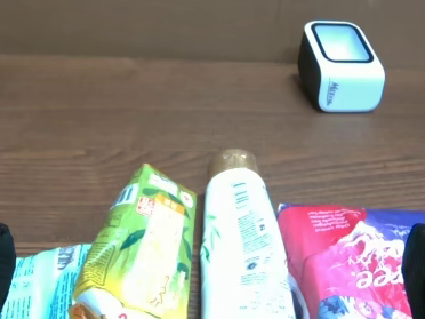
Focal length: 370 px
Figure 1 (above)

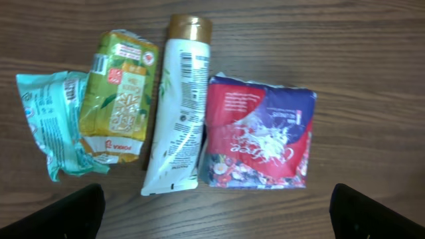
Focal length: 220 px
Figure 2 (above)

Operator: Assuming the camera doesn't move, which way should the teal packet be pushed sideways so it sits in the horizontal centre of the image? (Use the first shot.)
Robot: right
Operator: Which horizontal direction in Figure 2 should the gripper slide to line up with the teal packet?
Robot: left
